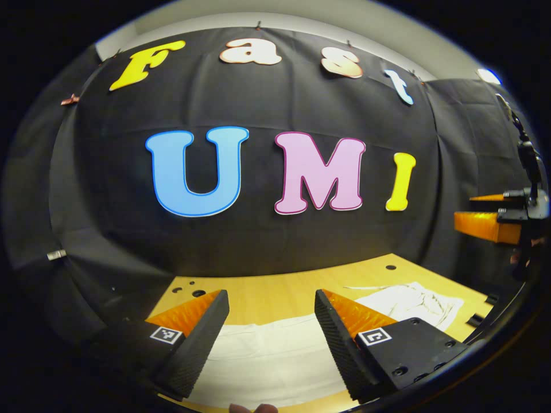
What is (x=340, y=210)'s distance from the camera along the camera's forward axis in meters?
0.67

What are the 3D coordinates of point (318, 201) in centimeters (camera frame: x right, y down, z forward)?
(15.1, -2.2, 63.3)

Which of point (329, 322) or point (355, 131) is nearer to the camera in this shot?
point (329, 322)

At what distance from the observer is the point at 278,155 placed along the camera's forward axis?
56.8cm

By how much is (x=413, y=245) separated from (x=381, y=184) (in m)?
0.50

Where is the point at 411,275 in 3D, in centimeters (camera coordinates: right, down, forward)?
(60.8, 34.1, 59.5)

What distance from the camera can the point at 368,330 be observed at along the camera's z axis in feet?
0.24

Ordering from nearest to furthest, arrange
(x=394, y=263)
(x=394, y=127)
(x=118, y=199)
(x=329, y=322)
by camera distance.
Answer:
(x=329, y=322), (x=118, y=199), (x=394, y=127), (x=394, y=263)

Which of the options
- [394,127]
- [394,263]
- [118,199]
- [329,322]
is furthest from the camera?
[394,263]

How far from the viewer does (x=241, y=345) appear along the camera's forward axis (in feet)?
1.06

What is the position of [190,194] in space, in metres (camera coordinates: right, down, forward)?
(-0.270, -0.046, 0.542)

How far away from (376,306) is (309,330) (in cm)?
24.8

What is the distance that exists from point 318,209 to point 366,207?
0.22 m

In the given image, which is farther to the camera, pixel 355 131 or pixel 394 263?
pixel 394 263

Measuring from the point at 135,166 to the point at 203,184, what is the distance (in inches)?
10.63

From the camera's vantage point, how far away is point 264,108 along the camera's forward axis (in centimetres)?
51.5

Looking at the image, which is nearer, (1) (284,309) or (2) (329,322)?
(2) (329,322)

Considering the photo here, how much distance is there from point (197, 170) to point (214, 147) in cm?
9.6

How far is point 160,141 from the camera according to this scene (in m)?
0.47

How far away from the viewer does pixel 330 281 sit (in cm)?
65.7

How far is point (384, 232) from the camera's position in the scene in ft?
2.46

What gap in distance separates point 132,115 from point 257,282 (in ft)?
2.87

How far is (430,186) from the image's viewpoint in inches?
28.47
